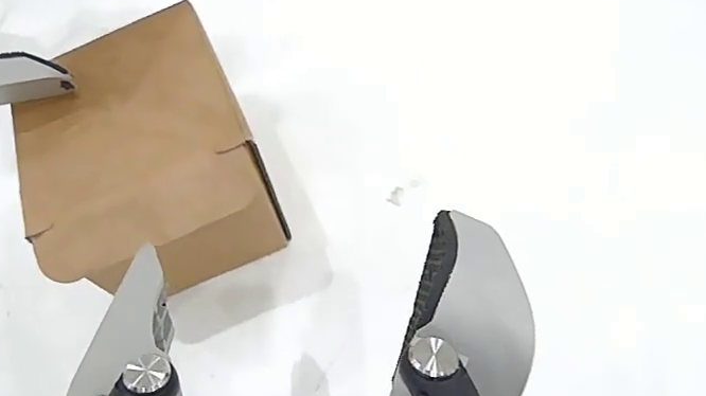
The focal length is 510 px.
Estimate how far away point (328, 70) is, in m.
0.274
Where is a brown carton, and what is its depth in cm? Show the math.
Position in the image: (148, 155)
Opposite edges: (23, 212), (245, 119)
Apparent size = √((245 - 23)² + (212 - 119)²) = 241 px
Real size ≈ 8.3 cm
Distance = focal length · real size / apparent size = 510 · 8.3 / 241 = 17.6 cm
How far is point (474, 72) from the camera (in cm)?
25.8
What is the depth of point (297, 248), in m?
0.236
